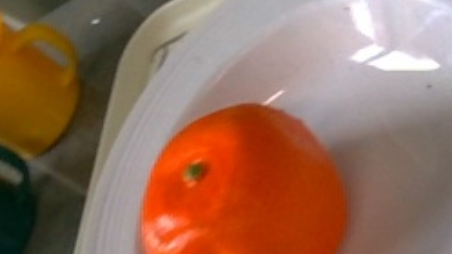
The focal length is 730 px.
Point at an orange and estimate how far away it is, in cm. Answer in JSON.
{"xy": [245, 205], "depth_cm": 23.5}
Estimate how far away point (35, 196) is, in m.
0.448
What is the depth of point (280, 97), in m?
0.334
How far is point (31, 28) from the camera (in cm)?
42.6
